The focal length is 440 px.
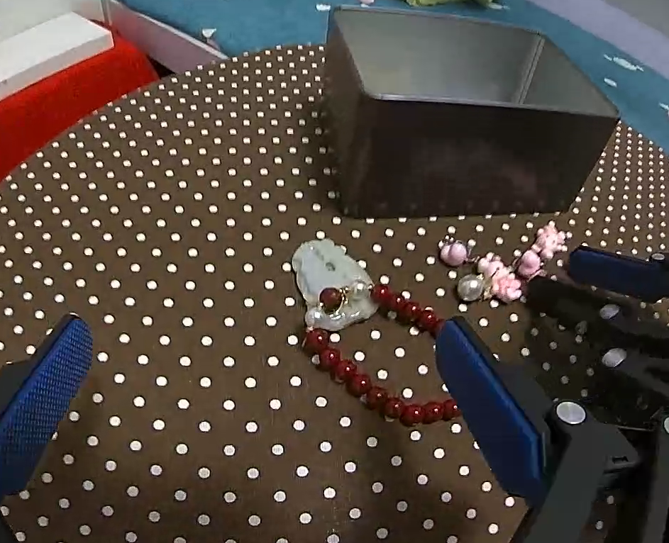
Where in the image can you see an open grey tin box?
(441, 160)

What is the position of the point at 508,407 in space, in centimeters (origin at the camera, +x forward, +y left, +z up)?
(8.2, -3.6, -2.9)

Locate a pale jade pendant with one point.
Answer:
(326, 270)

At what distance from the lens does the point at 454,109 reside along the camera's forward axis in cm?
16.1

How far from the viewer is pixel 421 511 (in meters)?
0.135

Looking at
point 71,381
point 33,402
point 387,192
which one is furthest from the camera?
point 387,192

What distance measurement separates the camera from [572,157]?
19.4cm

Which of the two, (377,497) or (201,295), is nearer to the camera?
(377,497)

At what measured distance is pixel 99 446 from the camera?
130 millimetres

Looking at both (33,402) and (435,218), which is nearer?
(33,402)

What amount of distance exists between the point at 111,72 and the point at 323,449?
113.2 cm

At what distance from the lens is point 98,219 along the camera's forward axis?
18.6 cm

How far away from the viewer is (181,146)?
222mm

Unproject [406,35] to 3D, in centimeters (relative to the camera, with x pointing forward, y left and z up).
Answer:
(22.1, -4.5, 13.2)

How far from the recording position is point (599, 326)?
0.149m

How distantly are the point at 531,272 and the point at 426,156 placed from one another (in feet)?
0.250

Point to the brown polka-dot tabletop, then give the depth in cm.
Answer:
(191,485), 12.9 cm

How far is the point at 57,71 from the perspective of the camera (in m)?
0.842

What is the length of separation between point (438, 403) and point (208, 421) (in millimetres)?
82

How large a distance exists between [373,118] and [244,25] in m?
0.922

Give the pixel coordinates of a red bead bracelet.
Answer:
(362,379)
